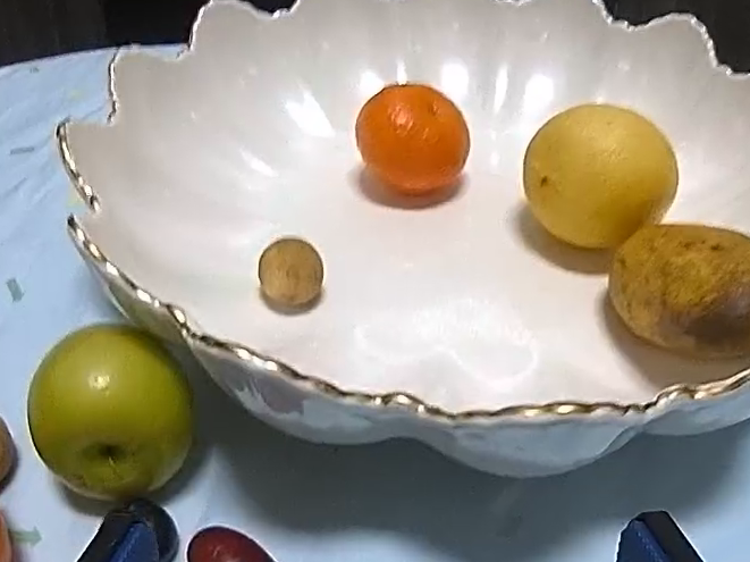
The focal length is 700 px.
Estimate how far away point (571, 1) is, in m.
0.318
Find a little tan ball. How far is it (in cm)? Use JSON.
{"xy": [291, 273], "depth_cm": 22.4}
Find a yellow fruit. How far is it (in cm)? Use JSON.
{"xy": [600, 175], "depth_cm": 22.6}
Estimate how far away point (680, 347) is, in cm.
18.9
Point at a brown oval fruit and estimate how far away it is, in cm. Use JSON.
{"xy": [699, 288], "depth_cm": 18.1}
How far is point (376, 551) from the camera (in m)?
0.179
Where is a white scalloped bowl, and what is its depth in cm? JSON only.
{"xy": [195, 116], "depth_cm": 27.6}
